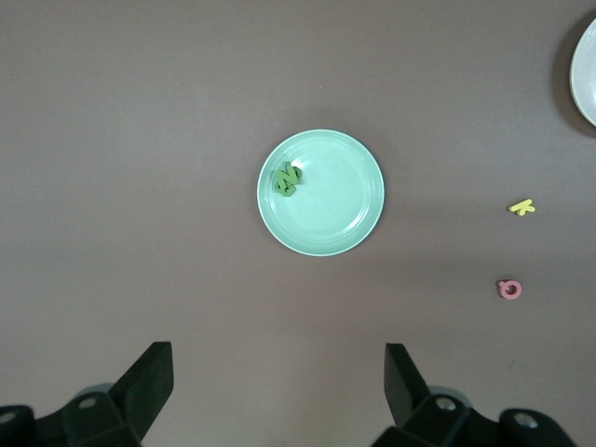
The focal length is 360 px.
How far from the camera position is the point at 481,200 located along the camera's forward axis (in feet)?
1.904

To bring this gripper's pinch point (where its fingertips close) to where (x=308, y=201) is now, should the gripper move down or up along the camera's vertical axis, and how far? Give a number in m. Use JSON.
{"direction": "up", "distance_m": 0.105}

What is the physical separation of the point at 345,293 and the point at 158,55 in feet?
1.626

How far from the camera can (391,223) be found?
0.595 metres

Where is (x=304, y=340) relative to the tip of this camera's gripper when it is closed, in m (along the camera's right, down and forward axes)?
(0.017, 0.137, 0.472)

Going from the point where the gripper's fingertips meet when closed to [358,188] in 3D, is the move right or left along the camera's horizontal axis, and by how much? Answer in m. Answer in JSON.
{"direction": "right", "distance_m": 0.104}

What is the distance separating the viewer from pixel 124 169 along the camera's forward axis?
607 millimetres

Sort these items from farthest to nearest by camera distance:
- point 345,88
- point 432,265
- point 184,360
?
point 184,360 → point 432,265 → point 345,88

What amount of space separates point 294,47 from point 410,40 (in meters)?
0.177

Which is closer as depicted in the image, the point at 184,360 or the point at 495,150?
the point at 495,150

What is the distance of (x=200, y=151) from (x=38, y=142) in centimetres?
28.2

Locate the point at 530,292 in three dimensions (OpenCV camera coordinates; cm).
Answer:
(38.4, 10.9, 59.9)

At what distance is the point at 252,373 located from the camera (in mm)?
653

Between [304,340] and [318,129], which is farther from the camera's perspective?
[304,340]

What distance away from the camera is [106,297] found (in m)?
0.646

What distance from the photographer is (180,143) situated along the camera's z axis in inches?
23.42

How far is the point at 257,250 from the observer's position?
2.022 ft

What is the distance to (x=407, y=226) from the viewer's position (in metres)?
0.594

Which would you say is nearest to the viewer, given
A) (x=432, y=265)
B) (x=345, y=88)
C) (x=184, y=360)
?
(x=345, y=88)

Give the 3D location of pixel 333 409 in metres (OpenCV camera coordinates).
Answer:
(0.060, 0.331, 0.654)

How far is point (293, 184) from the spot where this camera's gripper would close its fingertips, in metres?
0.440

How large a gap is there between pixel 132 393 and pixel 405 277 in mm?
544

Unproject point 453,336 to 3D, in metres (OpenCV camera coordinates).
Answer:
(0.262, 0.188, 0.619)

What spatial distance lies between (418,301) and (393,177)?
0.705 feet

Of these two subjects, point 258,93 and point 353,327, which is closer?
point 258,93

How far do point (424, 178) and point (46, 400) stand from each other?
0.808m

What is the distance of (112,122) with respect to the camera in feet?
1.955
